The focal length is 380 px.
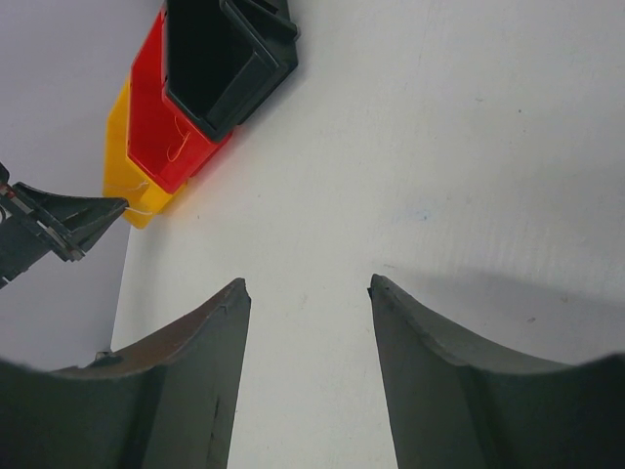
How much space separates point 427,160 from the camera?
0.228m

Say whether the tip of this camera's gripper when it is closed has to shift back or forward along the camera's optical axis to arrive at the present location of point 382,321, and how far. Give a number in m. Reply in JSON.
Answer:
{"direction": "back", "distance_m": 0.020}

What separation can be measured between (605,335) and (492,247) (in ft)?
0.194

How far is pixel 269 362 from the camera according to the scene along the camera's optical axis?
1.050 feet

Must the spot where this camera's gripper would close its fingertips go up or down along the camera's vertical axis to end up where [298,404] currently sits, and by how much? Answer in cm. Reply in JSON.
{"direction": "down", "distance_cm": 10.6}

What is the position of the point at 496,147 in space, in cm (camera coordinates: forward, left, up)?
(19.7, -9.5, 4.8)

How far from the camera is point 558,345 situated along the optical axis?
0.539ft

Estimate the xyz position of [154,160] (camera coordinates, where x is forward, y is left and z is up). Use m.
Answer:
(0.461, 0.193, 0.096)

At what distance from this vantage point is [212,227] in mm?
433

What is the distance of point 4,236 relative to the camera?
1.378ft

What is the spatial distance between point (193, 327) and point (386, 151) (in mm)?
194

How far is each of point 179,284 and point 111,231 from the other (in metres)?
0.355

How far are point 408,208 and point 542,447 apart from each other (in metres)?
0.195

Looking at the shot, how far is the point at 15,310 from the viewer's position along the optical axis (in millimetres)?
668

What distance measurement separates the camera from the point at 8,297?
0.659 metres

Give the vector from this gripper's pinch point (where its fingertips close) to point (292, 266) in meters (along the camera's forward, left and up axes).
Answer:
(0.163, 0.016, -0.004)

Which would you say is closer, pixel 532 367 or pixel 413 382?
pixel 532 367

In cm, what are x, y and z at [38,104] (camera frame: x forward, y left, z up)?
(64.3, 46.9, 23.2)

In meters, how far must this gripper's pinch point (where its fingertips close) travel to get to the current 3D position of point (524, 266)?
0.106

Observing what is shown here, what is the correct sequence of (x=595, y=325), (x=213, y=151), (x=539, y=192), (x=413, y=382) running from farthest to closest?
(x=213, y=151) > (x=539, y=192) > (x=595, y=325) > (x=413, y=382)

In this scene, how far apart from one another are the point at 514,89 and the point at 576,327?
0.120 meters

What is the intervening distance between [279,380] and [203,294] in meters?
0.165

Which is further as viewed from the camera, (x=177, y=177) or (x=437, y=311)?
(x=177, y=177)

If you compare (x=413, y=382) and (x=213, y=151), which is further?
(x=213, y=151)

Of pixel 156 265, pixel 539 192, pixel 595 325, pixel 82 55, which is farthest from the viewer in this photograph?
pixel 82 55

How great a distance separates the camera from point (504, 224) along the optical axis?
0.189 m

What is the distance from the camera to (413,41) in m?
0.248
